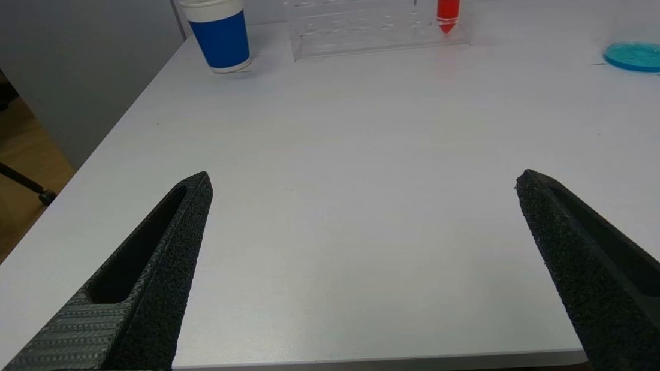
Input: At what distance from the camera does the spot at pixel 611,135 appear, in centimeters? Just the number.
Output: 32.4
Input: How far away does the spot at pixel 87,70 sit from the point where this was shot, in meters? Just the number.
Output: 0.824
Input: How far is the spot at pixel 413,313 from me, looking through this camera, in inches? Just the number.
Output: 8.9
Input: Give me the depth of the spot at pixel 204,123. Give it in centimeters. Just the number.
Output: 42.6
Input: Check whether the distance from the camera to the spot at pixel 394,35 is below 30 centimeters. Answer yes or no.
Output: No.
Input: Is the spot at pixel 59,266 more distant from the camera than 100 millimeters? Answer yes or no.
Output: Yes.
